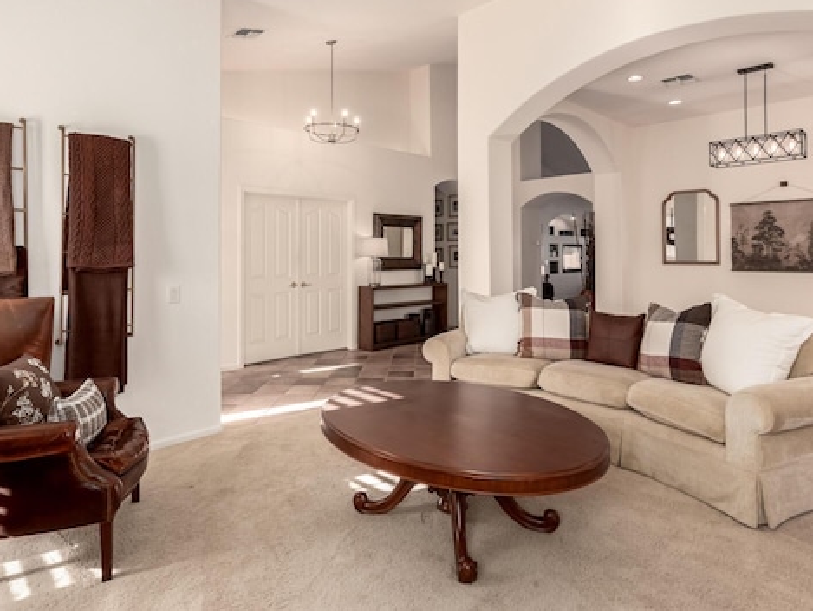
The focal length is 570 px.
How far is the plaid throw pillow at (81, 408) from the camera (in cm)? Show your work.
Edge pixels: (92, 379), (49, 422)
True span ≈ 26.7 cm
Span in pixels = √((92 − 49)² + (422 − 379)²) = 61 px
Depth = focal length × true span / span in pixels = 570 × 26.7 / 61 = 249.5 cm
